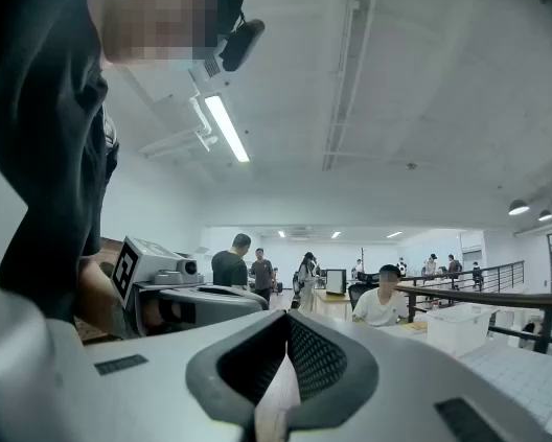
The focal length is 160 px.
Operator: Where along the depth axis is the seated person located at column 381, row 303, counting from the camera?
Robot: 117 centimetres
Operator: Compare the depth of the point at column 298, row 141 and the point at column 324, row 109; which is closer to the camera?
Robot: the point at column 324, row 109
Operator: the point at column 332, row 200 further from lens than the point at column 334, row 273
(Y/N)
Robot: Y
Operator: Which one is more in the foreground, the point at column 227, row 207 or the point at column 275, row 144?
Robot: the point at column 275, row 144
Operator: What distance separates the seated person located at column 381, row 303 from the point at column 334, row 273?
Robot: 148 centimetres
